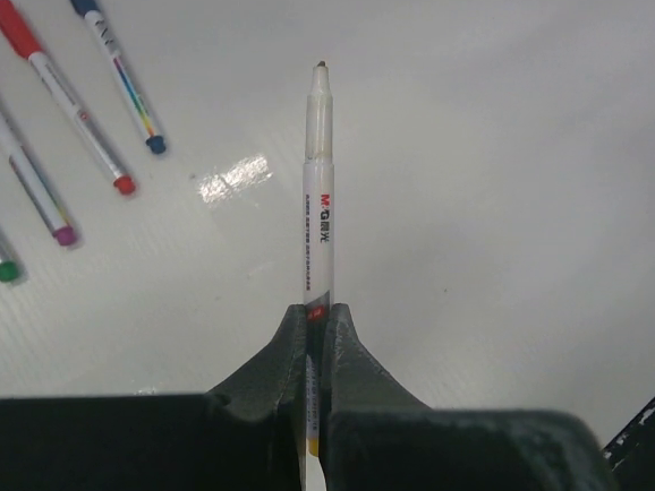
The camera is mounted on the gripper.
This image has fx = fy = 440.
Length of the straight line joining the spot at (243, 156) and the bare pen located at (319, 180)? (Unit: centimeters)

15.4 centimeters

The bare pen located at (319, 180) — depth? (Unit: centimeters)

13.9 centimeters

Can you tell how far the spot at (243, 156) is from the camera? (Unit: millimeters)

280 millimeters

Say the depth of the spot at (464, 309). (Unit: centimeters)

28.4 centimeters

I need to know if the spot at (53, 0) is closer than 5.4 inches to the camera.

No

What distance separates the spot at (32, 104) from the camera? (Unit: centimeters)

26.3 centimeters

